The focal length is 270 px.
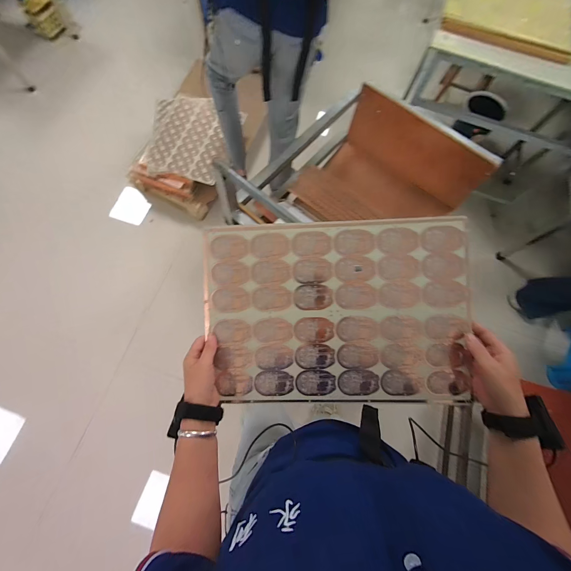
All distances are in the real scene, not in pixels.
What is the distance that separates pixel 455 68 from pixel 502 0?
59.2 cm

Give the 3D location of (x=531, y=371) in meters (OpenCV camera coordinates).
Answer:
(1.311, 0.458, 1.445)

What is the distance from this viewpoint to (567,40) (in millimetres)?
1166

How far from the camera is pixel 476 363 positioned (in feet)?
1.359

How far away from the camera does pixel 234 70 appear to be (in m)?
0.972

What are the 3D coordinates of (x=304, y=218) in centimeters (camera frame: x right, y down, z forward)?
(6.3, -22.4, 90.8)

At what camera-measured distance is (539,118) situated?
147.1 cm

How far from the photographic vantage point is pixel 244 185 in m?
0.660

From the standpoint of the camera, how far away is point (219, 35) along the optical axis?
34.55 inches

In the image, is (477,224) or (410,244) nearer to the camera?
(410,244)

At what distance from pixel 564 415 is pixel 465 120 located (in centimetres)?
150.7

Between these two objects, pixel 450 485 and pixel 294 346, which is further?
pixel 294 346

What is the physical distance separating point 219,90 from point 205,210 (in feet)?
1.892

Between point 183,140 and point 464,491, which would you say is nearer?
point 464,491

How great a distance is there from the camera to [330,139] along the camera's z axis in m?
1.290

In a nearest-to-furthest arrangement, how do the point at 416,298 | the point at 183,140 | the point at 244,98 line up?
the point at 416,298 → the point at 183,140 → the point at 244,98

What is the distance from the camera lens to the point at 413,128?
1.016m

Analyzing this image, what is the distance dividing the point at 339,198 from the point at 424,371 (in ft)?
2.316

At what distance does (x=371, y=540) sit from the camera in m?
0.235

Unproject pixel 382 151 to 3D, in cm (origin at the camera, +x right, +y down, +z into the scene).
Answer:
(40.7, -56.0, 113.5)

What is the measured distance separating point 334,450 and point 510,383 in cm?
26.9

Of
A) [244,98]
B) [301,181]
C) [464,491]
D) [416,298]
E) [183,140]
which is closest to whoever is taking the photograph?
[464,491]

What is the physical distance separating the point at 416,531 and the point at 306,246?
37.0 cm
